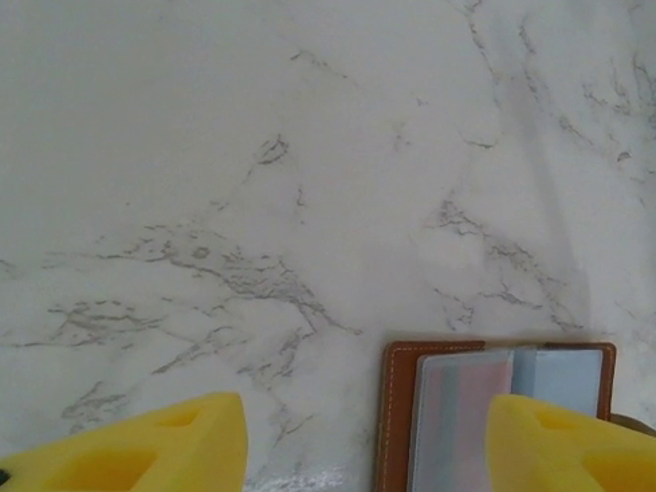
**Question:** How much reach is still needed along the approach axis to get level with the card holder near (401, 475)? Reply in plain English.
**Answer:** Along the gripper's pointing direction, the card holder near (401, 475) lies ahead of the fingertips by 76 millimetres.

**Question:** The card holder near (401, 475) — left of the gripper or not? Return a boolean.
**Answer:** False

